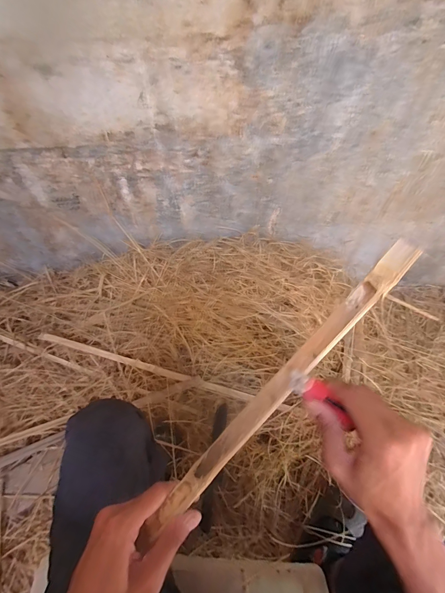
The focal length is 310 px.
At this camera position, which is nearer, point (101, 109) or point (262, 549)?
point (101, 109)

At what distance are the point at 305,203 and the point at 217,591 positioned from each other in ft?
2.856

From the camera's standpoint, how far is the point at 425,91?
63.0cm

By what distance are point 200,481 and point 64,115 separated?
30.20 inches

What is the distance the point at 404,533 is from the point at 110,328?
854 mm

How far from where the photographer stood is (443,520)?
0.778 meters

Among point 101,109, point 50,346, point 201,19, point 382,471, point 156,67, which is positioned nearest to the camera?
point 382,471

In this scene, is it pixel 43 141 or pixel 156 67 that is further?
pixel 43 141

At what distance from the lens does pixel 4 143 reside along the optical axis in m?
0.736

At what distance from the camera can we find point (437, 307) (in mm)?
1134

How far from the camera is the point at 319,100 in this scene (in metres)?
0.652

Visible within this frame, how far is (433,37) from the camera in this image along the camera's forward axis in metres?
0.557

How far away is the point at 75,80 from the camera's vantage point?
611 millimetres

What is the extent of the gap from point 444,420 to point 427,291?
47.4cm

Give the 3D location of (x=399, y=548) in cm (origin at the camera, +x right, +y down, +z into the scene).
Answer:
(15.7, 22.3, 27.7)

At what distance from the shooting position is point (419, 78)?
61.0 centimetres

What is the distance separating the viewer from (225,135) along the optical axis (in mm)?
711

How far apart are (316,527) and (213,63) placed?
1.026 metres

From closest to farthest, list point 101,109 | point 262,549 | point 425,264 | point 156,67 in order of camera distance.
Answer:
point 156,67 → point 101,109 → point 262,549 → point 425,264

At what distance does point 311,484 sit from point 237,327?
0.439m

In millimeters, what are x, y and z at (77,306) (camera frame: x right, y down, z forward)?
(-466, 33, 1001)

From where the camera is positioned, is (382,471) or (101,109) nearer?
(382,471)

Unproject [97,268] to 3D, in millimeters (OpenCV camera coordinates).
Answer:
(-418, -95, 1042)
